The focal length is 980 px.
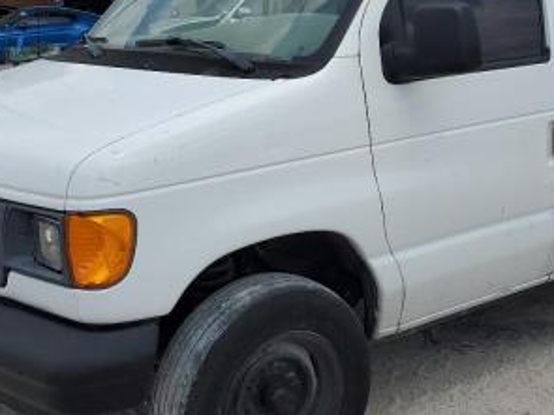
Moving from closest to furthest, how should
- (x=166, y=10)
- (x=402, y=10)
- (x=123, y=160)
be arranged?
1. (x=123, y=160)
2. (x=402, y=10)
3. (x=166, y=10)

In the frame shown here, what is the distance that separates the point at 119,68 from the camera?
12.0 ft

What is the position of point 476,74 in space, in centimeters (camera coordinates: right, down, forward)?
(74, -49, 357)

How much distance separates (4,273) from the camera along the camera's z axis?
3.14m

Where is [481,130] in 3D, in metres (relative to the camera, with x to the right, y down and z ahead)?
(0.77, -0.29, 3.61)

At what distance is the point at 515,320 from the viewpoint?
482cm

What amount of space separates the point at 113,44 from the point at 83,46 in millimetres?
187

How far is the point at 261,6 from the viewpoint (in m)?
3.61

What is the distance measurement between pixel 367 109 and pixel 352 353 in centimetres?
83

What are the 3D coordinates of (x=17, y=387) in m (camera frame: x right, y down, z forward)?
(-0.76, 0.53, 3.02)

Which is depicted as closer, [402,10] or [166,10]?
[402,10]

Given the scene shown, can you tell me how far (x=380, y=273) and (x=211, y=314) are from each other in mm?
683

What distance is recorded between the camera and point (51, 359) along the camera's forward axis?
2908 millimetres

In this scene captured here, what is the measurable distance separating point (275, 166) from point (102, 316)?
2.28 ft

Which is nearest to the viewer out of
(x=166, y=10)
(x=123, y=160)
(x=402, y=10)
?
(x=123, y=160)

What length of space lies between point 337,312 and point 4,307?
1049 mm

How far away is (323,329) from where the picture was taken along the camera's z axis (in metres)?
3.25

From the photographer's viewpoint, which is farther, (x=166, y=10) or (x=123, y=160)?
(x=166, y=10)

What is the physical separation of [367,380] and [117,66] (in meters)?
1.47

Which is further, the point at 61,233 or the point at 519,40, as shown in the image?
the point at 519,40

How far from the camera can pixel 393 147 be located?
3392 millimetres

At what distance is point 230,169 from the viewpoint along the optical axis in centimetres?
303

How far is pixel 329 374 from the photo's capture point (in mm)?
3340
